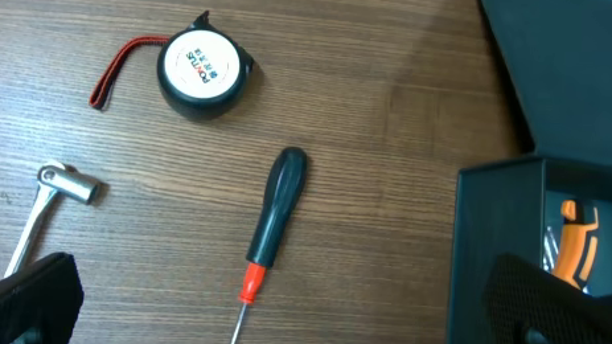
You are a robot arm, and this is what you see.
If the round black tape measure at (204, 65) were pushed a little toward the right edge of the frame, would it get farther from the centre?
no
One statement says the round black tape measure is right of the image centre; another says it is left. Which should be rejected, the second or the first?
the first
